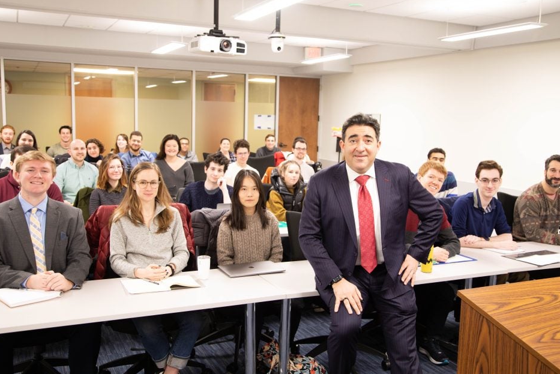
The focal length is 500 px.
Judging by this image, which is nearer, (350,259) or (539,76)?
(350,259)

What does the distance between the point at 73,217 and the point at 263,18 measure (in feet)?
14.3

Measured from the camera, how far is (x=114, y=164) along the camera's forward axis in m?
4.03

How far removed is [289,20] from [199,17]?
44.2 inches

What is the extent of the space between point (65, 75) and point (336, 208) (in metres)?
8.23

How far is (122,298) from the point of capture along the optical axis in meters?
2.35

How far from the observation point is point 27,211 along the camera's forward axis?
2.51m

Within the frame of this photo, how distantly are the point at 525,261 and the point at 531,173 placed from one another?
3662mm

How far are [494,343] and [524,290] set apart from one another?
1.22ft

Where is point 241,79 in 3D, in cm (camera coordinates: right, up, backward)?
(-83, 231, -1073)

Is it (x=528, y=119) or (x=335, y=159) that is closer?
(x=528, y=119)

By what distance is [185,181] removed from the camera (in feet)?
19.0

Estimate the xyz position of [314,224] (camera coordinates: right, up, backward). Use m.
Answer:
(0.18, -0.19, -2.59)

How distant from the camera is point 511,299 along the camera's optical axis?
4.96 feet

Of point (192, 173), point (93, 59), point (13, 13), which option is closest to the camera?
point (192, 173)

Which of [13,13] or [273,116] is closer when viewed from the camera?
[13,13]

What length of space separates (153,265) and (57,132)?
7.55 m

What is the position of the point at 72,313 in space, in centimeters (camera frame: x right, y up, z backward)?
(-89, -54, -213)

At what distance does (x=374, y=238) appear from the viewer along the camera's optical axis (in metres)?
2.56

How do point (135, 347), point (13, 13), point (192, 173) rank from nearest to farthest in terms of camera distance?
point (135, 347)
point (192, 173)
point (13, 13)

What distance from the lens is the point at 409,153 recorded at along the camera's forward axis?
28.3ft

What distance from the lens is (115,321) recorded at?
263 centimetres

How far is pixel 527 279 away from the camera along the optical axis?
366 centimetres
